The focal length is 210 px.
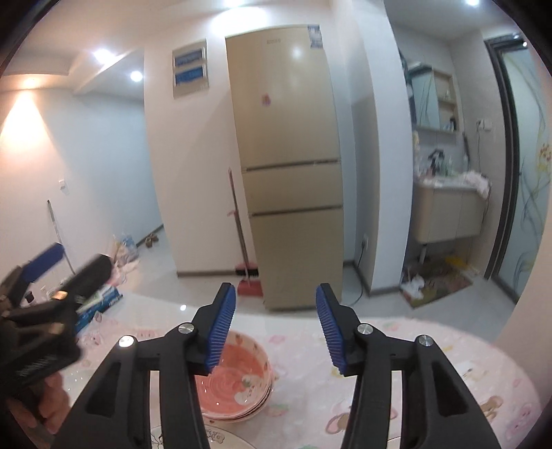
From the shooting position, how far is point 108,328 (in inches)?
14.17

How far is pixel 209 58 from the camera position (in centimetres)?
120.7

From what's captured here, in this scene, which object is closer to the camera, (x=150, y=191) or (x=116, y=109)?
(x=116, y=109)

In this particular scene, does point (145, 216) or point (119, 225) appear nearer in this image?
point (119, 225)

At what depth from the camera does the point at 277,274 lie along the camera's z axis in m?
1.28

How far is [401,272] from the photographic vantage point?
132.6 centimetres

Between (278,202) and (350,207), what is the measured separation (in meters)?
0.79

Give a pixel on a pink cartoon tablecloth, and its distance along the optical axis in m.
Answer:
(425, 327), 0.301 m

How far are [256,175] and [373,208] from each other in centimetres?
76.7

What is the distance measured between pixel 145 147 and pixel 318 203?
10.612 feet

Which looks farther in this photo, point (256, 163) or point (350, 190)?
point (350, 190)

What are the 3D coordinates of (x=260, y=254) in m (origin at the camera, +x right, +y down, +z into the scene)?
(-0.092, 0.126, 1.237)

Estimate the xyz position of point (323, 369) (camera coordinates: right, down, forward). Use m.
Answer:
(0.074, 0.213, 0.277)

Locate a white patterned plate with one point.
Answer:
[214, 437]

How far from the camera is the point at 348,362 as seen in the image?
63 millimetres

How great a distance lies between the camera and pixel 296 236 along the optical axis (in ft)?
3.86

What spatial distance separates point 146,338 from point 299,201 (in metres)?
0.94

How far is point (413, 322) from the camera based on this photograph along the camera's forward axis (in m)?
0.32

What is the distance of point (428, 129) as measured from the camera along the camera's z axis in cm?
125.9
